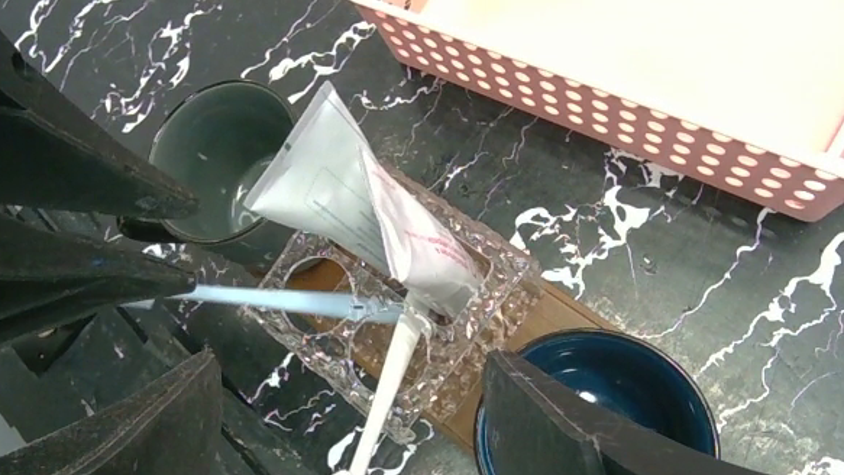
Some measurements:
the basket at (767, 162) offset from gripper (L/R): Right 19.4 cm
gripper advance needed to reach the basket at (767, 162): 13.9 cm
